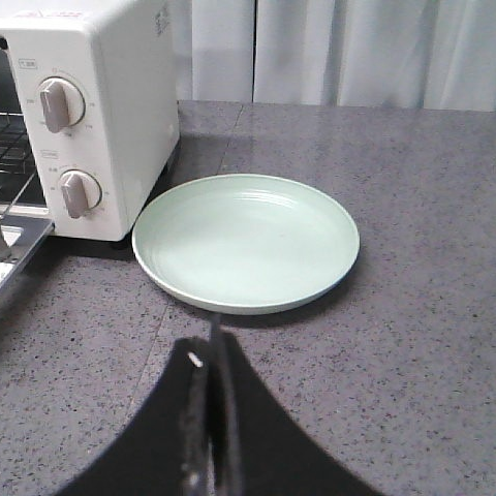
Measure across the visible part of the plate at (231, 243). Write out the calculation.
True size ≈ 19.0 cm
Edges: (132, 244), (359, 244)
Apparent size = 359 - 132 = 227 px
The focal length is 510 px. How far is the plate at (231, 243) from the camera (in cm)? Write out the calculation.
Distance = focal length * true size / apparent size = 510 * 19.0 / 227 = 42.7 cm
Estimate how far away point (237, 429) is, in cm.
7.6
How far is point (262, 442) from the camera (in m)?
0.07
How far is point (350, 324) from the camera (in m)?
0.39
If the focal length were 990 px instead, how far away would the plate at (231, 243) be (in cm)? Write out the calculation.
Distance = focal length * true size / apparent size = 990 * 19.0 / 227 = 82.9 cm
